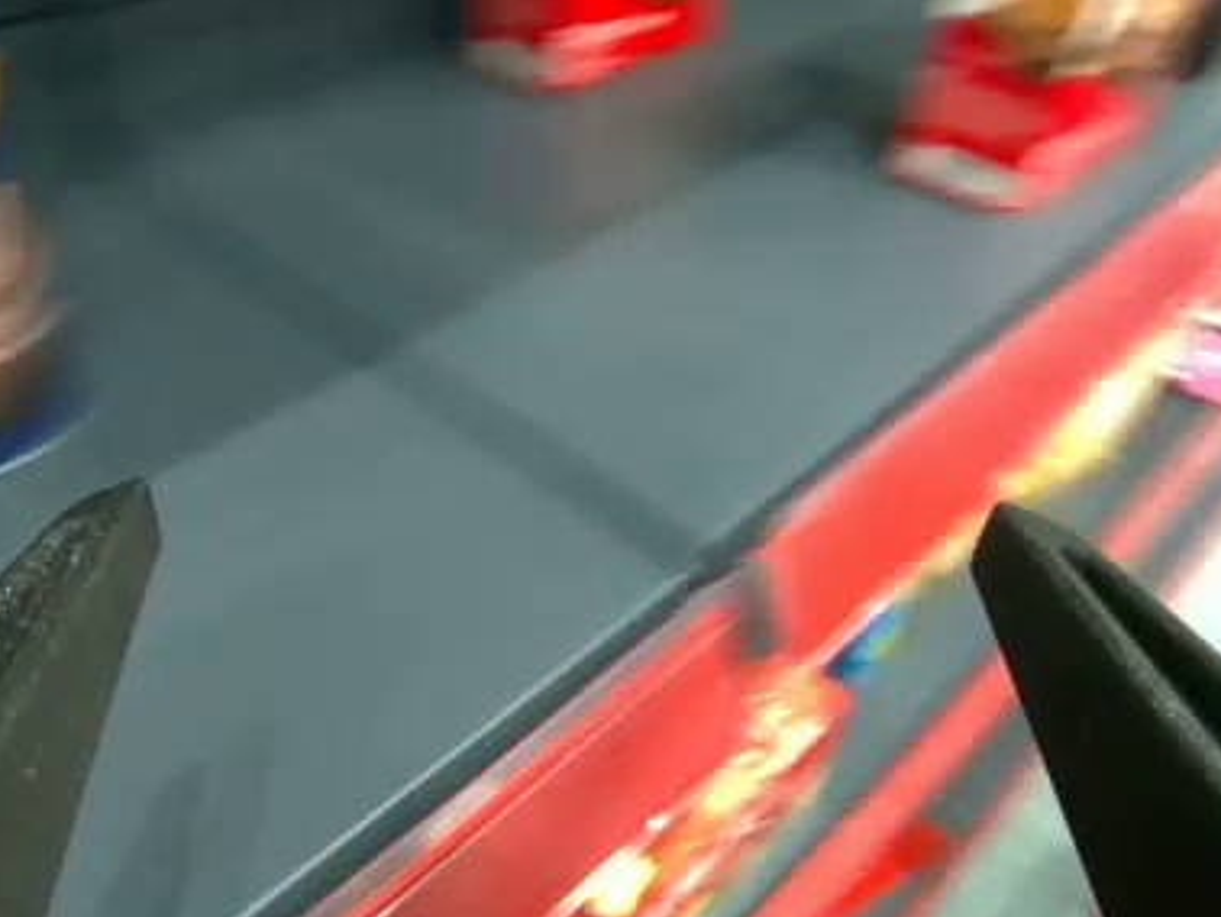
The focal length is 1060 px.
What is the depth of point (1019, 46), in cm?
37.6
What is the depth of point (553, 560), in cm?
26.8
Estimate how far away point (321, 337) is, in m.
0.33
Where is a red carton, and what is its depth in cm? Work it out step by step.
Location: (1002, 137)
Opposite edges: (982, 206), (1038, 79)
Size in pixels = √((1038 − 982)² + (206 − 79)²) = 139 px
Physical size ≈ 5.1 cm
Distance = focal length × physical size / size in pixels = 1060 × 5.1 / 139 = 38.9 cm
